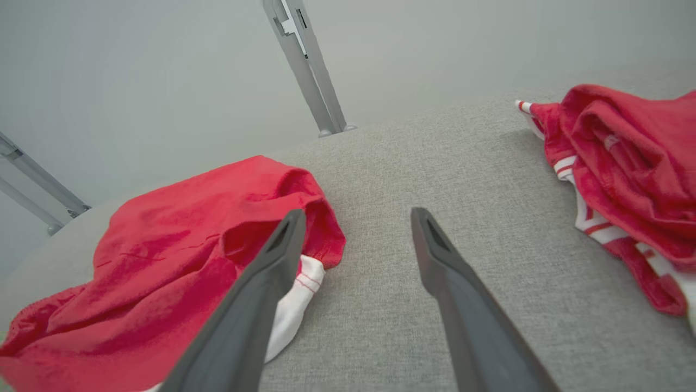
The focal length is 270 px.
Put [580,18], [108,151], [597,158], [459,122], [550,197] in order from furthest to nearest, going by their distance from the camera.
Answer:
[108,151] > [580,18] > [459,122] > [550,197] > [597,158]

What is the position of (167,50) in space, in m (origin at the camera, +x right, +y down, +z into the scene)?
(-0.419, -0.337, 0.610)

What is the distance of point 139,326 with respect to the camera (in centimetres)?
18.5

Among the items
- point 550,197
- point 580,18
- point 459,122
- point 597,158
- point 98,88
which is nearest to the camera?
point 597,158

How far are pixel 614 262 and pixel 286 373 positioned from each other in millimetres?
192

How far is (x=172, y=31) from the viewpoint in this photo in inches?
22.88

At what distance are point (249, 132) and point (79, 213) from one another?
814 millimetres

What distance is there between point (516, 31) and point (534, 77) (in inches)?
4.31

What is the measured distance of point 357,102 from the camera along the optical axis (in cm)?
64.4

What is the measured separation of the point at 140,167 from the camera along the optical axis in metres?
0.861

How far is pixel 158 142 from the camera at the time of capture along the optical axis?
0.787m

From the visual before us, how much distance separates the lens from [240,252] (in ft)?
0.534

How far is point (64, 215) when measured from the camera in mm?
928

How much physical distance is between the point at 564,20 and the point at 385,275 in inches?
24.67

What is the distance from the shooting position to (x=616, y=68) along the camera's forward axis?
0.933 feet

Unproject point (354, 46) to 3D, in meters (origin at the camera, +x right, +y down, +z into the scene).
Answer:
(0.016, -0.314, 0.562)

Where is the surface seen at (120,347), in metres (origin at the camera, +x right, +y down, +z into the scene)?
(-0.164, 0.110, 0.186)

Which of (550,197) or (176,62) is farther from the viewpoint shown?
(176,62)

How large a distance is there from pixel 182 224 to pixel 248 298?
21.5 centimetres

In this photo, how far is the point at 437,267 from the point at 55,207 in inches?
52.95

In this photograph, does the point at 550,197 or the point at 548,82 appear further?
the point at 548,82

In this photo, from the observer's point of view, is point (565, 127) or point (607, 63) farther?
point (607, 63)

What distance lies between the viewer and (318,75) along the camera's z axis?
0.615m
